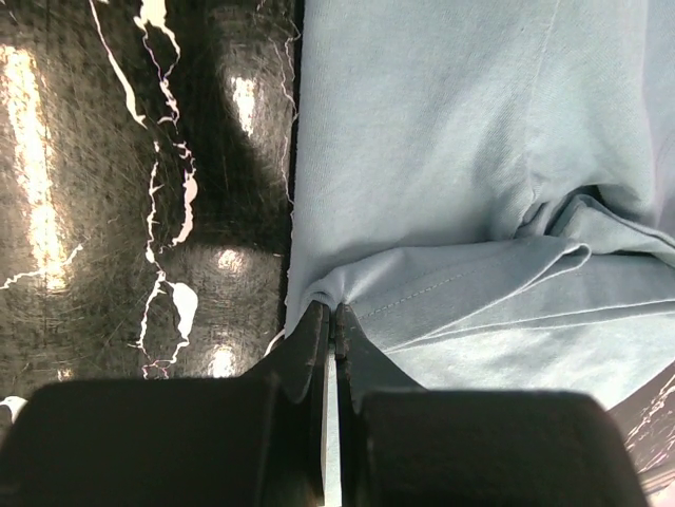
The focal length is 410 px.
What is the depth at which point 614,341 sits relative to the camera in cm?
24.8

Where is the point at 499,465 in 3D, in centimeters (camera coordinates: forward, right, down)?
(3.1, 1.2, 1.6)

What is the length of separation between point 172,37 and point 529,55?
0.12 meters

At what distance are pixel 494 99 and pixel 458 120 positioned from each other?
1.5cm

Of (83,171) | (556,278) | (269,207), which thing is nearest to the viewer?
(83,171)

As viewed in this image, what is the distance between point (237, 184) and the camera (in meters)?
0.14

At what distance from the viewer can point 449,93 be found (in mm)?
136

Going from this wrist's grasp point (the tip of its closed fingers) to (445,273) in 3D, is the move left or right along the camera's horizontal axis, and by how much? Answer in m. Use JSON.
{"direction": "right", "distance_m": 0.044}

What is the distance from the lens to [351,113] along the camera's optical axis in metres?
0.13

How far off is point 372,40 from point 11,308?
141 millimetres

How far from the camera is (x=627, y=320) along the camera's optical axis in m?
0.24

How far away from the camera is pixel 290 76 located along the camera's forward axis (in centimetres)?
12.4

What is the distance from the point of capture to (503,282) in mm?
173

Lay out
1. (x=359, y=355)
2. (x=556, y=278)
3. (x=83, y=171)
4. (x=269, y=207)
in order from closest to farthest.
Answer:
(x=359, y=355)
(x=83, y=171)
(x=269, y=207)
(x=556, y=278)

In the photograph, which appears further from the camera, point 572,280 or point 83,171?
point 572,280

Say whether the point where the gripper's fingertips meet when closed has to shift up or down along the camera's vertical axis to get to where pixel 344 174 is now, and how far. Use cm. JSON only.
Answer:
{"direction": "up", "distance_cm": 4.7}

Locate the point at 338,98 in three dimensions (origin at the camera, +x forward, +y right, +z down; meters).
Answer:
(0.129, 0.000, -0.050)

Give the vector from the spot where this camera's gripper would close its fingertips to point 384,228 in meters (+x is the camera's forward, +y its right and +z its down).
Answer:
(0.005, 0.019, -0.030)

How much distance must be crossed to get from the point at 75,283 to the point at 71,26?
0.251 ft

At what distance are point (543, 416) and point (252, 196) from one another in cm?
12.2

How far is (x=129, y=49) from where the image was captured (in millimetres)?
106

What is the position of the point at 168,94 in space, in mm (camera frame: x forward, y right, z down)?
(115, -48, -46)

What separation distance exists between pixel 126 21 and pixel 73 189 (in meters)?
0.05

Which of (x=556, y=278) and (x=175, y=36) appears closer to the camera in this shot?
(x=175, y=36)

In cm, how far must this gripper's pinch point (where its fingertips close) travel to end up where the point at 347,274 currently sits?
1.4

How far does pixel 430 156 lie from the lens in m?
0.14
